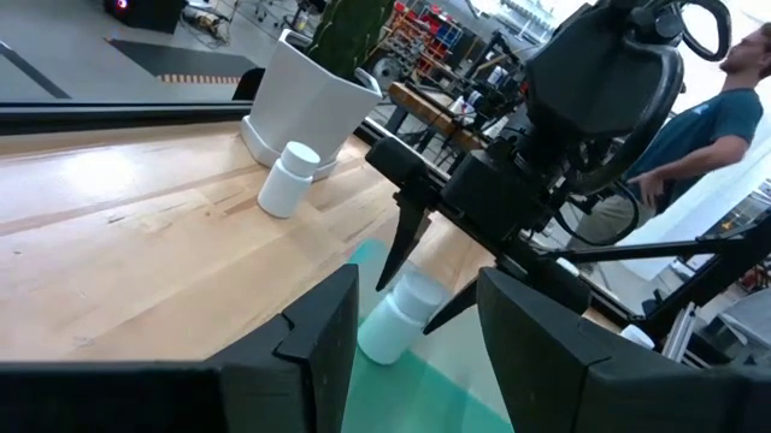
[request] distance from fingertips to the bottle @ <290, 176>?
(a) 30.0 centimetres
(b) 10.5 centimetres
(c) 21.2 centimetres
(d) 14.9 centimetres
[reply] (a)
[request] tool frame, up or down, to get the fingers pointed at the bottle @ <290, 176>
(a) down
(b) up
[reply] (a)
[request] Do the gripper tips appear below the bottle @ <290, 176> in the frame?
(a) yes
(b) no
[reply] (a)
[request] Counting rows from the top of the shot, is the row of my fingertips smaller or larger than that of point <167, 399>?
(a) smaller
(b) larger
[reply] (a)
